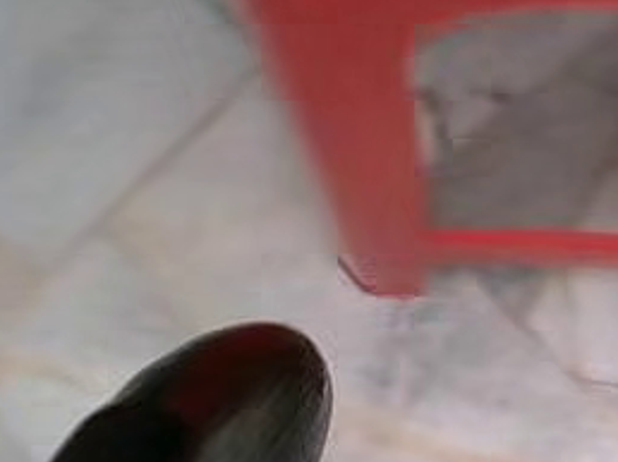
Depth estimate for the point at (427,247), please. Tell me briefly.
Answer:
Its depth is about 52.4 cm.
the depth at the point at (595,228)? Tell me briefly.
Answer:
Close to 63.1 cm.
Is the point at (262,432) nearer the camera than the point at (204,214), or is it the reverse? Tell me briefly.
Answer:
The closer one is the point at (262,432).
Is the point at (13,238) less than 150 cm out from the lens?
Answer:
yes
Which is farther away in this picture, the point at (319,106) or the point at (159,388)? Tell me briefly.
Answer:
Farther: the point at (319,106)
